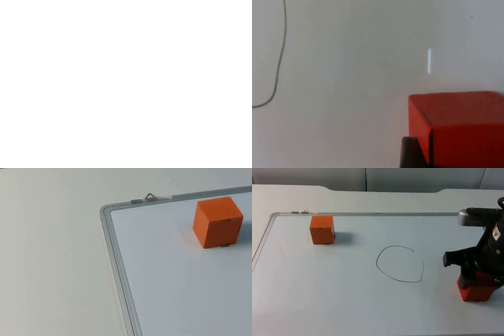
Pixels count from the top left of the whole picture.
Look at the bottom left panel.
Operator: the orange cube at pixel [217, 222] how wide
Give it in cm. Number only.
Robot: 7.3
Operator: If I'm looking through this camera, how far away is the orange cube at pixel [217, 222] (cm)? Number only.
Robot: 49.9
